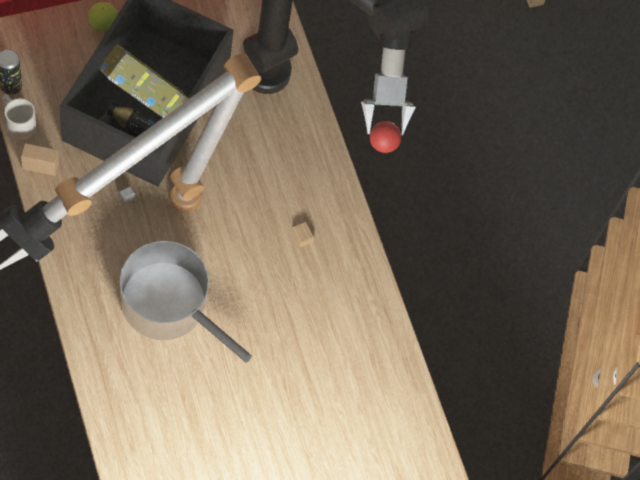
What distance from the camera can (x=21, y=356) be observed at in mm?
4340

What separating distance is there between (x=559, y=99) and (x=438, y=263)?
669mm

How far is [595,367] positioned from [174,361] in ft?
3.58

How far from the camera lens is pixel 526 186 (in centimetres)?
472.2

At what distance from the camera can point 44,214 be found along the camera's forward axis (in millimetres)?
3507

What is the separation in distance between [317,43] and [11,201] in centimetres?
102.1

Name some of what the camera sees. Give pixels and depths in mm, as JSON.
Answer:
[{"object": "mug", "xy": [19, 118], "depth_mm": 3927}]

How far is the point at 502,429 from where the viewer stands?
4407mm

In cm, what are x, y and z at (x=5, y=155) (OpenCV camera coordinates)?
(-88.0, -23.6, 457.7)

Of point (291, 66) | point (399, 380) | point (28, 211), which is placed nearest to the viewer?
point (28, 211)

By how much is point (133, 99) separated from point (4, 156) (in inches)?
29.07

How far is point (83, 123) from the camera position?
12.419 feet

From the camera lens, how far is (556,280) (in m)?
4.61

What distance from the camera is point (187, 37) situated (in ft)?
13.15

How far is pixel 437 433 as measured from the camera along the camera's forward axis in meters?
3.72

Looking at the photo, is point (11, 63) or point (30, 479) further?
point (30, 479)

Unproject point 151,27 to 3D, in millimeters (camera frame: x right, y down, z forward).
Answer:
(-416, -525, 4044)
